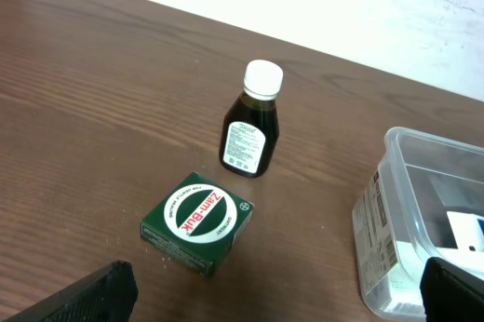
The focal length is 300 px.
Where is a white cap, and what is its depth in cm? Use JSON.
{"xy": [263, 75], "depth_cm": 24.1}
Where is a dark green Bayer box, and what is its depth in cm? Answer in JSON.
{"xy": [193, 226], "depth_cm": 22.9}
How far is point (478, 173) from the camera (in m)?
0.272
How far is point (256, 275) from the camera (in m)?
0.240
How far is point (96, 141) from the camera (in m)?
0.294
